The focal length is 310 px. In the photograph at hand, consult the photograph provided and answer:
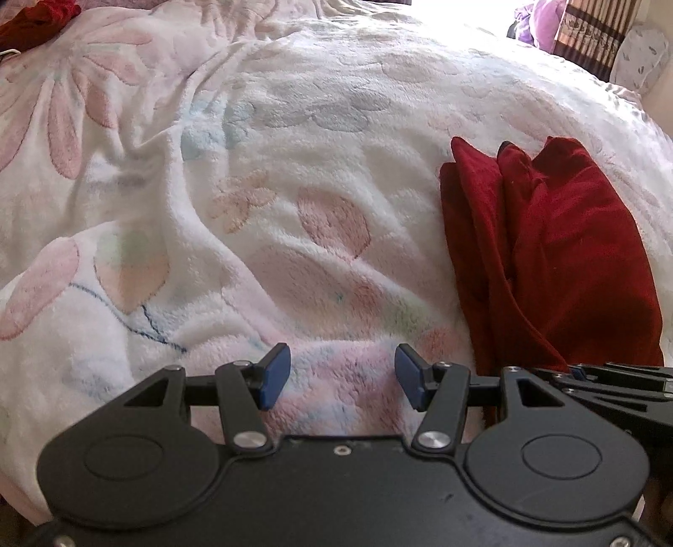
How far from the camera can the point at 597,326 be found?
0.549 feet

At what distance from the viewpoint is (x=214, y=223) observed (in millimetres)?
248

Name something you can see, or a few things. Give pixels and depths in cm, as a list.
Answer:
- dark red garment (559,252): 21.1 cm
- white floral blanket (261,177): 28.1 cm

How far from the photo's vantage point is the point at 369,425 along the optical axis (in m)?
0.155

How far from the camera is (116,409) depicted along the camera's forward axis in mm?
60

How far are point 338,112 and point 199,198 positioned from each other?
0.665 ft

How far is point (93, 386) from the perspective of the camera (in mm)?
131

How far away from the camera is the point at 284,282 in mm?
219

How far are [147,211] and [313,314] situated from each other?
178 millimetres

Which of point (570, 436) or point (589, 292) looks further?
point (589, 292)

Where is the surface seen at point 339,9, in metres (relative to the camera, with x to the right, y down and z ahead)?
(-0.017, -0.934, 0.801)

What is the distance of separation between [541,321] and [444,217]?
119 millimetres

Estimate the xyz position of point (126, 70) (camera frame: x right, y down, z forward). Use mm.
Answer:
(-298, -279, 277)

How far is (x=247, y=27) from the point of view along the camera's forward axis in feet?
1.829

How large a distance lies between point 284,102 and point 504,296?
35.2cm

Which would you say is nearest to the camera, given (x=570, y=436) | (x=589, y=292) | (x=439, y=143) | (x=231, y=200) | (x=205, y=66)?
(x=570, y=436)

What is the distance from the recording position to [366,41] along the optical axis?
55.1cm

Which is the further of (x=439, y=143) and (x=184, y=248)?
(x=439, y=143)
